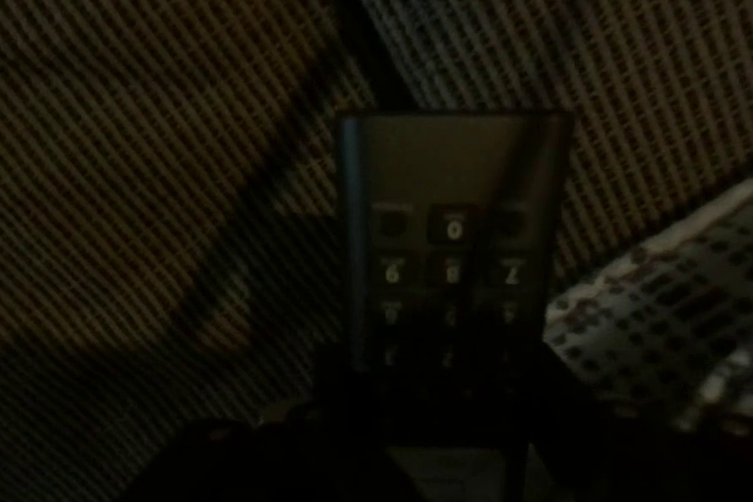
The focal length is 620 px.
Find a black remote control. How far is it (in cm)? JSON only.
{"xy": [450, 178], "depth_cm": 12.8}
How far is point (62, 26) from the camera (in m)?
0.202
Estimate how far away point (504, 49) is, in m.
0.196
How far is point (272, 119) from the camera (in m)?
0.217
